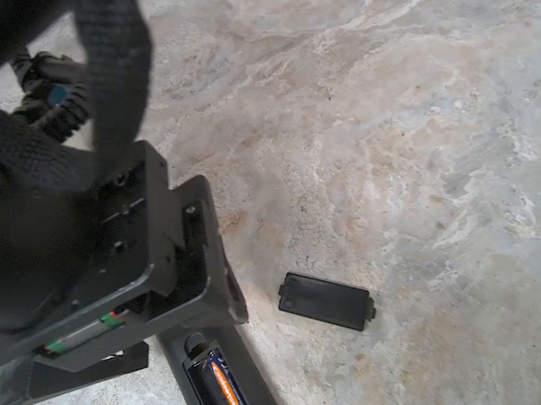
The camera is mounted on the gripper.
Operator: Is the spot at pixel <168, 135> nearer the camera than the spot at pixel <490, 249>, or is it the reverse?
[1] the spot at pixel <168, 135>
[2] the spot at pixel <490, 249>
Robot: 2
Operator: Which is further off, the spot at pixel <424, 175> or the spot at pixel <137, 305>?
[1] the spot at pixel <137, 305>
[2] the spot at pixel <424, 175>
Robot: 2
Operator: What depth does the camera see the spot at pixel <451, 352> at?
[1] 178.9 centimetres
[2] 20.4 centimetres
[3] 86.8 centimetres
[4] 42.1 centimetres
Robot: 2
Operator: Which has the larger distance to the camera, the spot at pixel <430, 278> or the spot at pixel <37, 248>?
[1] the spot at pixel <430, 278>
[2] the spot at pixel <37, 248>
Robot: 1
